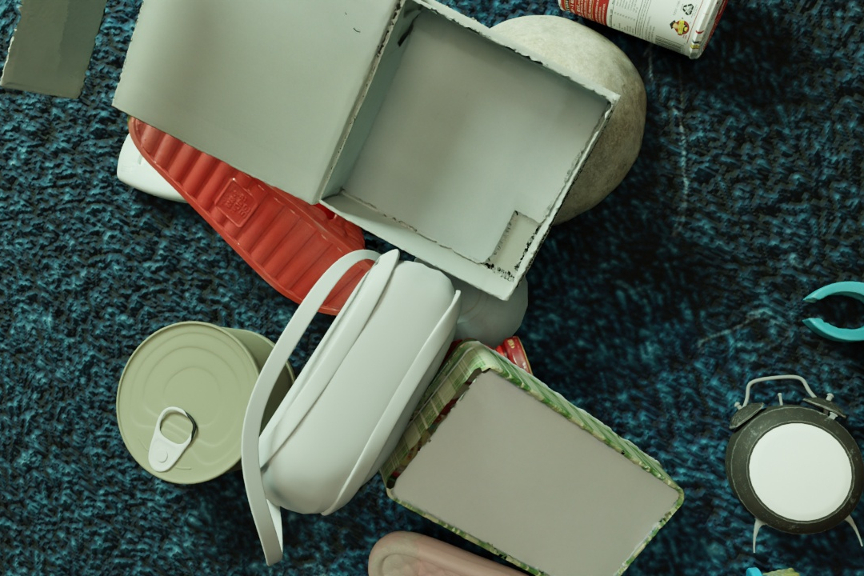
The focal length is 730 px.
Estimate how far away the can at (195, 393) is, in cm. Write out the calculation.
Opposite edges: (195, 321), (195, 483)
Physical size ≈ 13.6 cm
Size in the image = 483 - 321 = 162 px
Depth = focal length · physical size / size in the image = 730 · 13.6 / 162 = 61.3 cm
